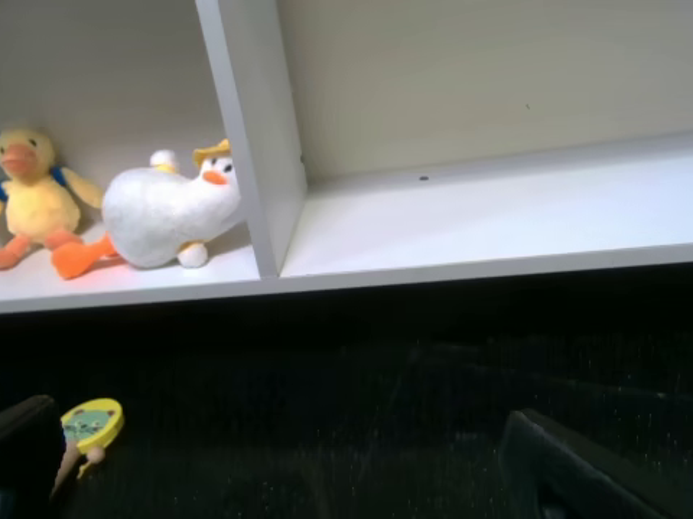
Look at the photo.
If the hand keeps moving straight where it points, how far until the fingertips are level with the yellow duck plush? No need to be exact. -> 33 centimetres
Relative to my fingertips, how far to the side is the yellow duck plush? No need to be exact. -> left by 24 centimetres
